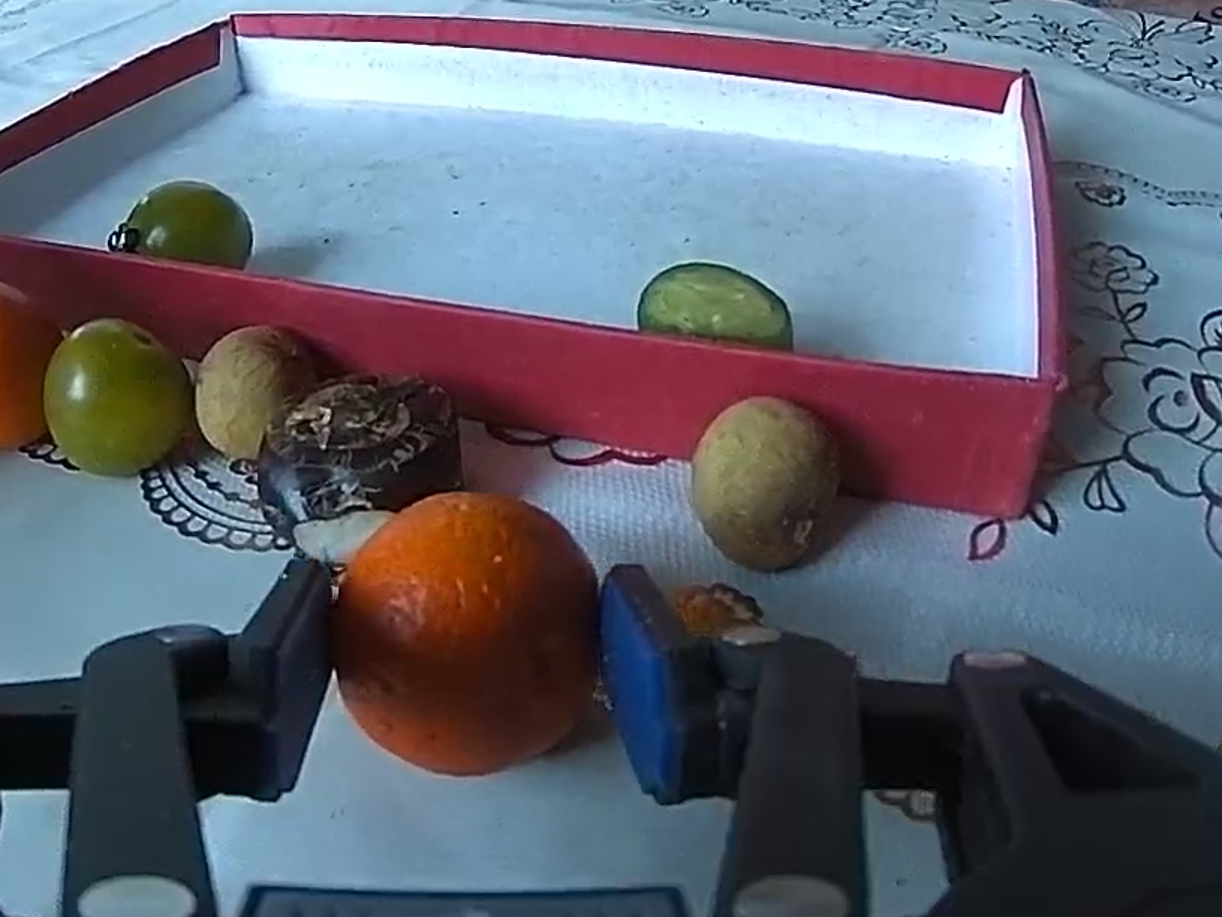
Right or left: which way would the dark brown chunk need to move to be horizontally centred in the frame? Return JSON. Answer: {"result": "right"}
Is the shallow red-walled tray located at (x=499, y=348) positioned nearer to the camera than the orange located at (x=464, y=651), or farther away from it? Answer with closer or farther. Return JSON. Answer: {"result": "farther"}
The shallow red-walled tray located at (x=499, y=348) is the target. Which way does the green tomato located at (x=187, y=225) have to move in the image to reach it, right or left? Return JSON. Answer: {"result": "right"}
In the picture, would the orange located at (x=464, y=651) be moved right or left to get to the green tomato located at (x=187, y=225)? Return JSON. Answer: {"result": "left"}
Toward the green tomato located at (x=187, y=225), does the dark brown chunk need to move up or down in the image? Return JSON. Answer: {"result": "up"}
Image question: is the green tomato located at (x=187, y=225) up or down from the orange located at (x=464, y=651)? Return JSON. Answer: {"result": "up"}
Is the dark brown chunk too big across to fit between gripper fingers set to 2 cm? Return JSON. Answer: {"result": true}
To get to the orange located at (x=464, y=651), which way along the depth axis does the green tomato located at (x=187, y=225) move, closer to the camera or farther from it? Return JSON. Answer: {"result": "closer"}
